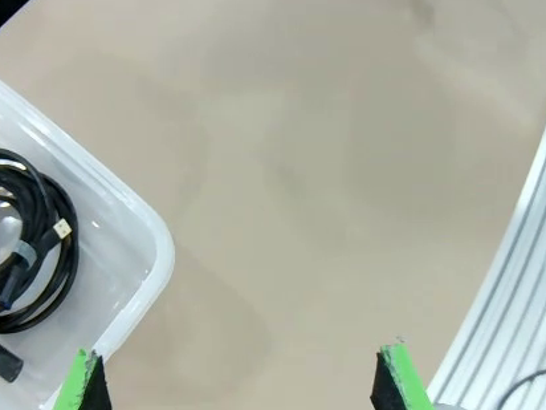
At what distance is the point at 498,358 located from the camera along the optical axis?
0.565 metres

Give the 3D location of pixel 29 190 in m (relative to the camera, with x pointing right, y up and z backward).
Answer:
(-0.196, 0.014, -0.356)

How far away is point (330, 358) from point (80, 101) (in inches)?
13.68

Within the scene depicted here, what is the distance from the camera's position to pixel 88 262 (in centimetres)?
39.6

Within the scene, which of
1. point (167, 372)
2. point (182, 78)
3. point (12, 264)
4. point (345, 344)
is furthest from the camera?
point (182, 78)

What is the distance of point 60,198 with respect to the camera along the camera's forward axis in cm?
38.9

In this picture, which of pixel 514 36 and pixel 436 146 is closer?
pixel 436 146

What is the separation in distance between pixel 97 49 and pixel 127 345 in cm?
31.1

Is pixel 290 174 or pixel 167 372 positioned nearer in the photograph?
pixel 167 372

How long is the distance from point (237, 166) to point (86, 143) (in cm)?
14.9

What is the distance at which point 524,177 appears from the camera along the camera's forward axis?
48.5cm

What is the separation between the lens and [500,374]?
558mm

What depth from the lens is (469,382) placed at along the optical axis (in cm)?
55.2

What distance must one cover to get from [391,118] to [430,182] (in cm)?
7.7

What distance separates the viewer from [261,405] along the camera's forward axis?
379 millimetres

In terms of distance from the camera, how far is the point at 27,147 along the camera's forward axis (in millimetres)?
420

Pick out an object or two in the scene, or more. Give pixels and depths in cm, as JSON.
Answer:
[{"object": "desk", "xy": [349, 174], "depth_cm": 45.9}]

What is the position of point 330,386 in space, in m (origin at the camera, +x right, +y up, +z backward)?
(0.051, -0.155, -0.391)
